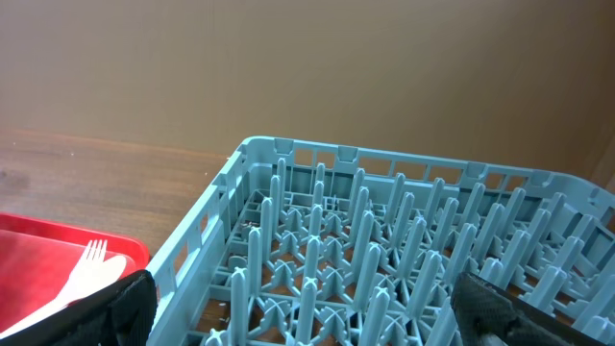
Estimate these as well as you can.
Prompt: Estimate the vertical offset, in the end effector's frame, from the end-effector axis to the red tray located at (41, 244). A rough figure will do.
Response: Down by 6 in

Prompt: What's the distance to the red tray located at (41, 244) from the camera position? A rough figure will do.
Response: About 14 in

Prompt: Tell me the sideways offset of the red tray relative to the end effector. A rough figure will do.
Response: Left by 12 in

